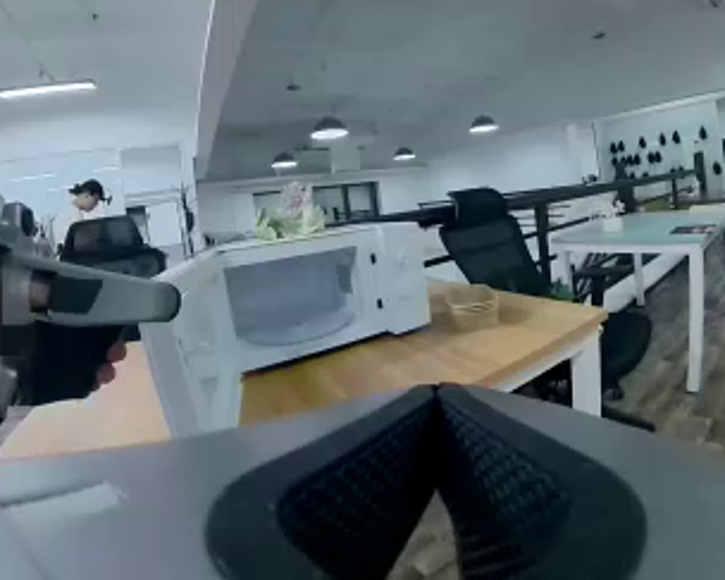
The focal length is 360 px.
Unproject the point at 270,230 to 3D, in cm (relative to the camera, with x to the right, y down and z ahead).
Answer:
(-20.1, -12.5, 78.6)

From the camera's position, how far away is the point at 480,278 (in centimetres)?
140.8

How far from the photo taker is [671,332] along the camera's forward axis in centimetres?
177.0

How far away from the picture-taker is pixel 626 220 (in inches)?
68.49

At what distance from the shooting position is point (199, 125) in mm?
3529

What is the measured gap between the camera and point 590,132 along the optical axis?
434.8 centimetres

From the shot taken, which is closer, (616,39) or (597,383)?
(597,383)

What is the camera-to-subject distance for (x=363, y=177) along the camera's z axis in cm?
549.6

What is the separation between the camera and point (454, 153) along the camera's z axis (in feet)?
17.821

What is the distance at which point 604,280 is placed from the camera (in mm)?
1333

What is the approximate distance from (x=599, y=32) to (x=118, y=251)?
5.811 metres

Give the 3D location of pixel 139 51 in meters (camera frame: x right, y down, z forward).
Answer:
(-2.528, -2.356, 3.153)

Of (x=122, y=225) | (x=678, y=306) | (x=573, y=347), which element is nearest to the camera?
(x=573, y=347)

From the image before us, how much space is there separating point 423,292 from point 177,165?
17.288 ft

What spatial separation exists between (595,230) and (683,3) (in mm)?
4564

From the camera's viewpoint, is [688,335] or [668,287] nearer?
[688,335]

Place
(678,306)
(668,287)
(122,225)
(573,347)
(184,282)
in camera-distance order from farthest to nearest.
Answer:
(668,287) → (678,306) → (122,225) → (573,347) → (184,282)

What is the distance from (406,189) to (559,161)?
2.487 m

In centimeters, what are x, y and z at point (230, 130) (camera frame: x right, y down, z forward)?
(-218.1, -241.7, 533.3)

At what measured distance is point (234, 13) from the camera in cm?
155.7

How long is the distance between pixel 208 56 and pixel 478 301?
7.581ft

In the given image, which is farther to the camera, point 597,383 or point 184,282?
point 597,383

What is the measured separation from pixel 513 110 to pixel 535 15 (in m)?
1.719
